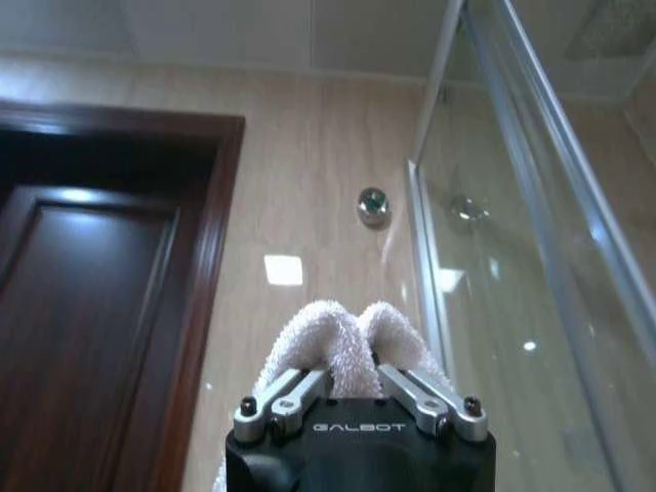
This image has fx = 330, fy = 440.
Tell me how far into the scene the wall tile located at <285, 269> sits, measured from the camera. 84.8 centimeters, roughly.
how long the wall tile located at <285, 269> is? It's 9.6 centimeters long.
